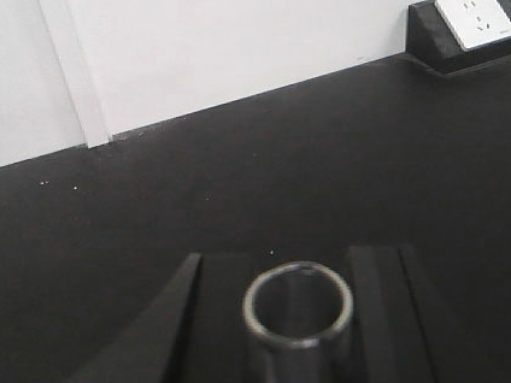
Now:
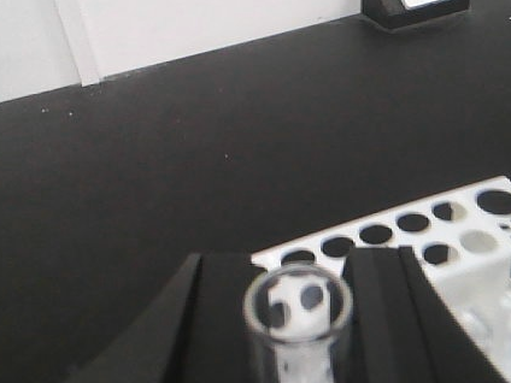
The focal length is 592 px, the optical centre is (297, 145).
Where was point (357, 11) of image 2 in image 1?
[402, 49]
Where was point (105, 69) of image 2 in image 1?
[115, 126]
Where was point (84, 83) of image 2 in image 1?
[90, 144]
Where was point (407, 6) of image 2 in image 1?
[465, 47]
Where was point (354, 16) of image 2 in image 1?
[399, 55]
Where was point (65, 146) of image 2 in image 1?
[69, 234]
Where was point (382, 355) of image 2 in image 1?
on the gripper
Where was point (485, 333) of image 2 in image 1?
out of view
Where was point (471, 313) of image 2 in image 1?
out of view
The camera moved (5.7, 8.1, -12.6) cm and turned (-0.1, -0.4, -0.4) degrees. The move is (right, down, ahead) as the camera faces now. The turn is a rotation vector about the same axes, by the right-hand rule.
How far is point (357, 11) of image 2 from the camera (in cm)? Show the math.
Match in image 1: (402, 49)
Lens distortion: small
With the camera's turn undone = (402, 49) rotated by (0.1, 0.4, 0.4) degrees = (407, 49)
Shift in x = 407 - 357 = 50 px
Pixels from centre = 407 - 297 = 110 px
Depth = (focal length · move right - pixels from centre · move ahead) / shift = (592 · 5.7 - 110 · (-12.6)) / 50 = (3374.4 - (-1386)) / 50 = 4760.4 / 50 = 95.2 cm
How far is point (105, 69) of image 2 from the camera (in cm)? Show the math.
Match in image 1: (115, 126)
Lens distortion: small
With the camera's turn undone = (115, 126) rotated by (0.1, 0.4, 0.4) degrees = (120, 124)
Shift in y = 124 - 69 = 55 px
Pixels from centre = 124 - 145 = -21 px
Depth = (focal length · move down - pixels from centre · move ahead) / shift = (592 · 8.1 - (-21) · (-12.6)) / 55 = (4795.2 - 264.6) / 55 = 4530.6 / 55 = 82.4 cm
